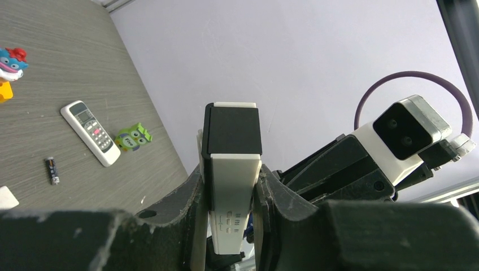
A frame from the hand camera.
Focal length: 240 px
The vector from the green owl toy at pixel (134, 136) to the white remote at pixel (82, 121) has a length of 11.0 centimeters.
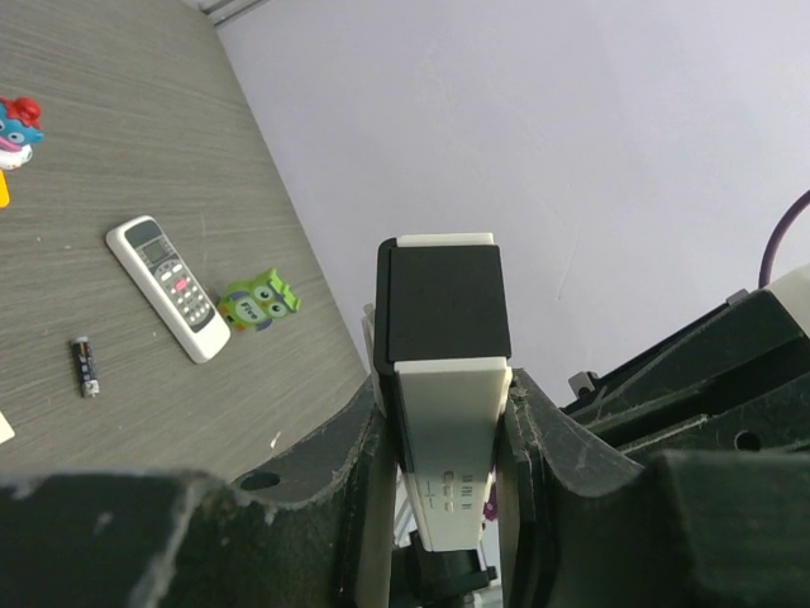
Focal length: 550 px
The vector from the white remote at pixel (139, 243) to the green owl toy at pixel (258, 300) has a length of 12.1 centimeters.
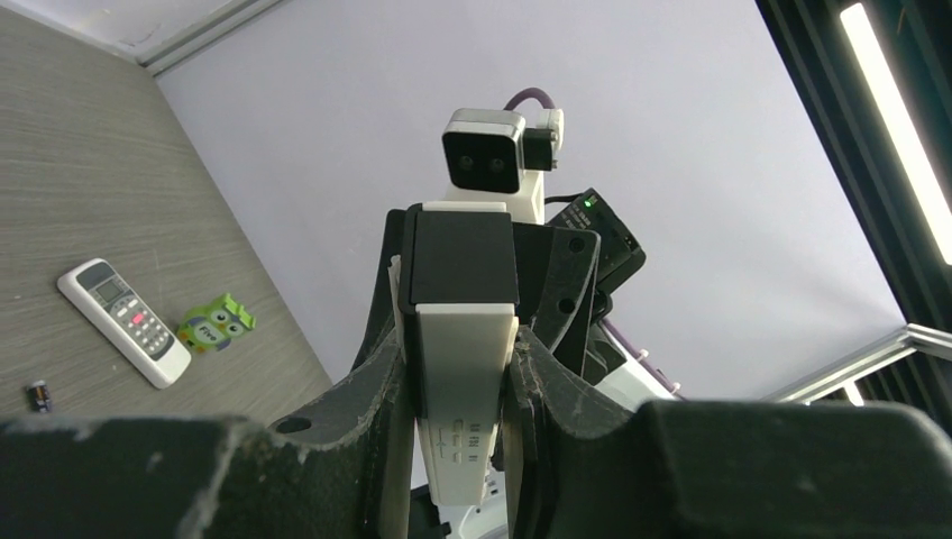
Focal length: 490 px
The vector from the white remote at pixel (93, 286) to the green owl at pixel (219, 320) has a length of 12.1 centimeters.
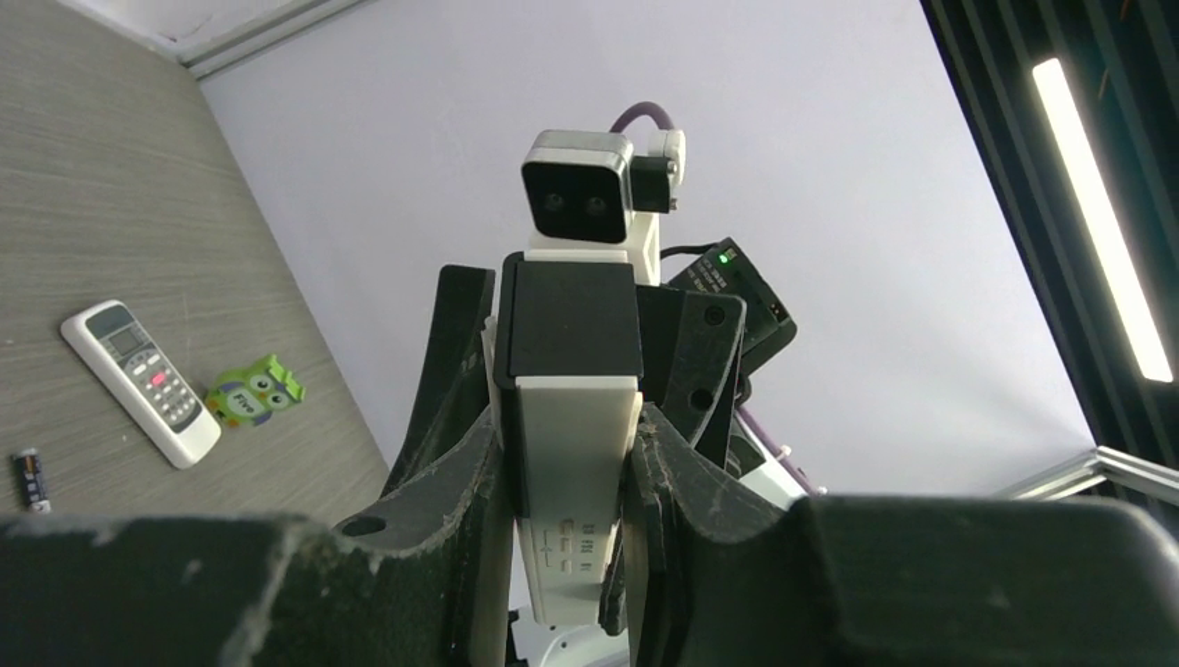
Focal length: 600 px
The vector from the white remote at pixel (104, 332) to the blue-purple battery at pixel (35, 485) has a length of 12.4 centimeters.
